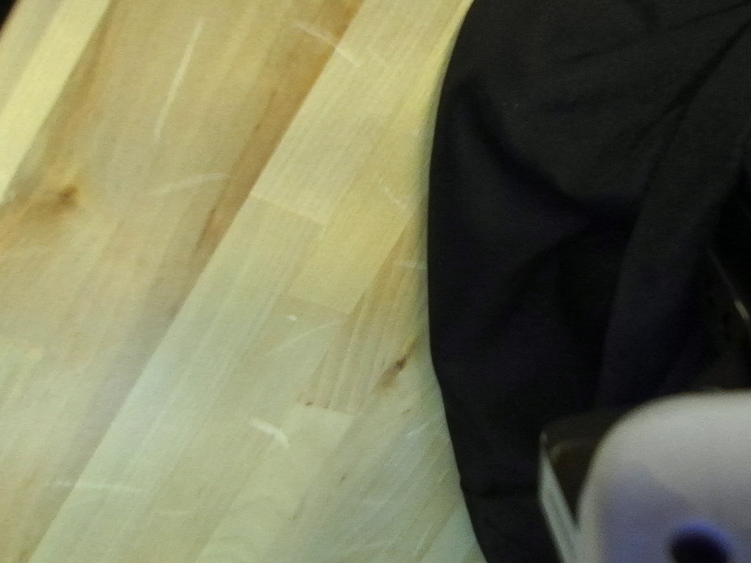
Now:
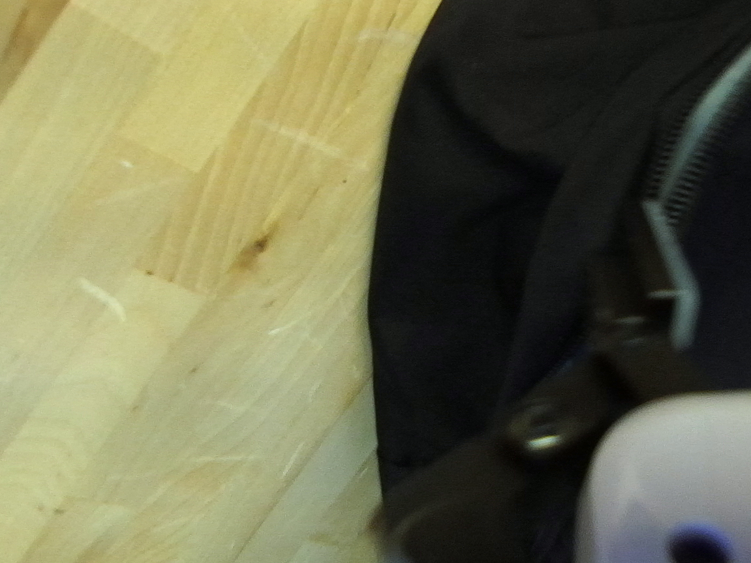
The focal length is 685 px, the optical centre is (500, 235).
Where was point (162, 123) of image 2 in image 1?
[321, 279]
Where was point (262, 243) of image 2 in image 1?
[401, 362]
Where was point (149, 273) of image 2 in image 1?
[308, 403]
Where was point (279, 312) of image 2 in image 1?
[414, 418]
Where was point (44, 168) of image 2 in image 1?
[226, 334]
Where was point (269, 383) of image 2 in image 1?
[404, 478]
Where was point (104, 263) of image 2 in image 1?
[272, 403]
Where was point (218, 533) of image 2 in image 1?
out of view
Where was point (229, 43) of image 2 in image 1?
[377, 203]
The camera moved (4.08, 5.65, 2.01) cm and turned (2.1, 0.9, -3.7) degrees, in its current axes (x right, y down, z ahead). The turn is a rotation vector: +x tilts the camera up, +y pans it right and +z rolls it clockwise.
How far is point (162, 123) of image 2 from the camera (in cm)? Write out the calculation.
Same point in image 1: (321, 279)
Lens distortion: small
Corrected for the turn = (321, 279) rotated by (-2.1, -0.9, 3.7) degrees = (306, 292)
Shift in y = 292 - 123 = 169 px
Pixels from centre = 292 - 235 = 57 px
Depth = (focal length · move down - pixels from centre · move ahead) / shift = (685 · 5.65 - 57 · 2.01) / 169 = (3870.25 - 114.57) / 169 = 3755.68 / 169 = 22.2 cm
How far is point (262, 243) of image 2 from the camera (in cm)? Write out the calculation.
Same point in image 1: (401, 362)
Lens distortion: small
Corrected for the turn = (401, 362) rotated by (-2.1, -0.9, 3.7) degrees = (380, 381)
Shift in y = 381 - 243 = 138 px
Pixels from centre = 381 - 235 = 146 px
Depth = (focal length · move down - pixels from centre · move ahead) / shift = (685 · 5.65 - 146 · 2.01) / 138 = (3870.25 - 293.46) / 138 = 3576.79 / 138 = 25.9 cm
